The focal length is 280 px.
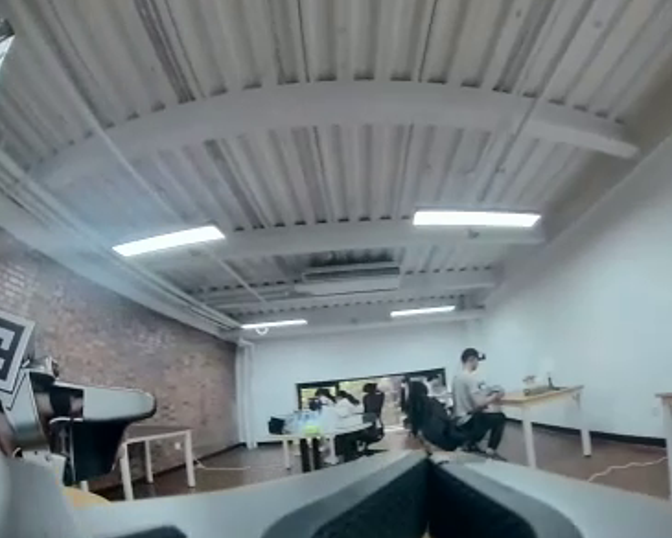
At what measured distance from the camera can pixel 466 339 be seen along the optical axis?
204.05 inches

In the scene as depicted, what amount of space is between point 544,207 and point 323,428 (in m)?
3.632

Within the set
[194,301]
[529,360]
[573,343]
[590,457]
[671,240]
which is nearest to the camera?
[671,240]

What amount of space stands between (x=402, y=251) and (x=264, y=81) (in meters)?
2.975

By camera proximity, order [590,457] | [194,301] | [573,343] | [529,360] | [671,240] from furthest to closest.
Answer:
[194,301] > [529,360] > [573,343] > [590,457] > [671,240]

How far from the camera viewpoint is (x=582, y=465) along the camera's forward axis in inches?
61.12

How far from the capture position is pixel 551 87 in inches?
62.20

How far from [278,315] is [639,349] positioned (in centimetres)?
576.1

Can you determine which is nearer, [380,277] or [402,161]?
[402,161]

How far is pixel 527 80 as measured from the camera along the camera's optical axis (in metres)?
1.588

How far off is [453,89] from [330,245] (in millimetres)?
2135

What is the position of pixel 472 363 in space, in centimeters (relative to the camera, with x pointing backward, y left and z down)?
(-270.4, -146.8, 104.9)

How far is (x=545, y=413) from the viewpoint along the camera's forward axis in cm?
309.8

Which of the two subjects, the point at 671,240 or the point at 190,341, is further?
the point at 190,341

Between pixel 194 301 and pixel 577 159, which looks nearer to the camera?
pixel 577 159

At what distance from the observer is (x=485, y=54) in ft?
4.934

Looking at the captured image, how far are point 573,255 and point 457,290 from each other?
2631mm

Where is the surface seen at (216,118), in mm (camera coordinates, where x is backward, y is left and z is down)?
(-1869, 846, -1005)

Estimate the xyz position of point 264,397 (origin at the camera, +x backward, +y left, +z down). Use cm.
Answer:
(-546.6, 154.7, 250.5)

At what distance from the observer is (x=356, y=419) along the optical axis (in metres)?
2.276

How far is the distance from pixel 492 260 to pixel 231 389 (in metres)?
6.110

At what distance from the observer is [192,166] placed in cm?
256.5

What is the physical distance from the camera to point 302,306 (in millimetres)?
5490
